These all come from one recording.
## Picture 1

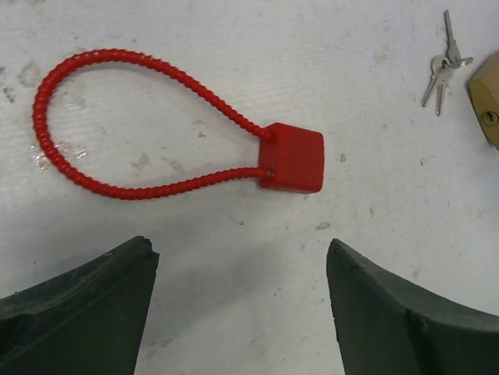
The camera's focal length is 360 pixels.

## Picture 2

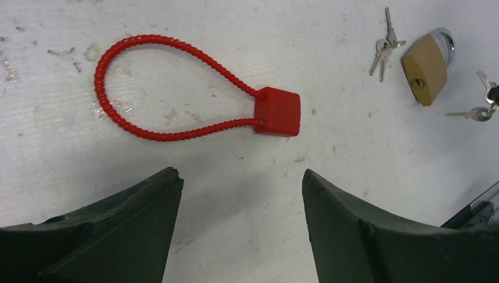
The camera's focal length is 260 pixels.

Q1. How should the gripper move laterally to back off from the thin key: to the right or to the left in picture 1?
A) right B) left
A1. B

